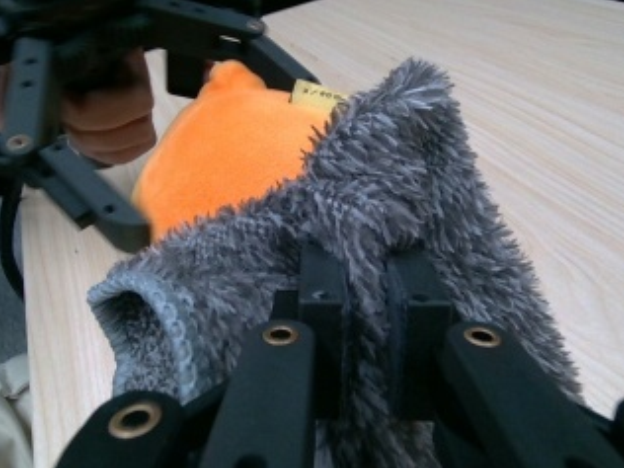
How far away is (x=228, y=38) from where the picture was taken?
18.2 cm

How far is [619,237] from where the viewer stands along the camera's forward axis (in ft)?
0.732

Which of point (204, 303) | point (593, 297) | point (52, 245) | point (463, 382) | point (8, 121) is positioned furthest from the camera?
point (52, 245)

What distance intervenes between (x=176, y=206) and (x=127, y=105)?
8.5 centimetres

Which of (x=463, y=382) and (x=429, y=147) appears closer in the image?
(x=463, y=382)

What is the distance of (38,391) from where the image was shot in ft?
0.649

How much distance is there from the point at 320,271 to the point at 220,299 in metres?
0.023

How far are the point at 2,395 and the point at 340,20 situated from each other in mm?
492

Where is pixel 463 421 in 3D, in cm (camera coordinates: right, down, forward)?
(2.2, 2.7, 6.1)

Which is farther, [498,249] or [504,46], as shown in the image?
[504,46]

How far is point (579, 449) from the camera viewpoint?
1.80 inches

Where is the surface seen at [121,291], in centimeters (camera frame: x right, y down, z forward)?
(-4.1, 1.2, 9.3)

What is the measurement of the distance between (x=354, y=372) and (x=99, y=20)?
162 millimetres

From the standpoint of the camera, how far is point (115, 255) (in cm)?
25.8

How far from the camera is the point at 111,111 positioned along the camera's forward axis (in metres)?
0.194

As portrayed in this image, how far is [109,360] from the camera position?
0.205 m

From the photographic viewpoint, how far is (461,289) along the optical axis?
98mm

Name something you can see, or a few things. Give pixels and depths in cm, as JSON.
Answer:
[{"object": "cloth", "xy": [390, 206], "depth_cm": 9.0}]
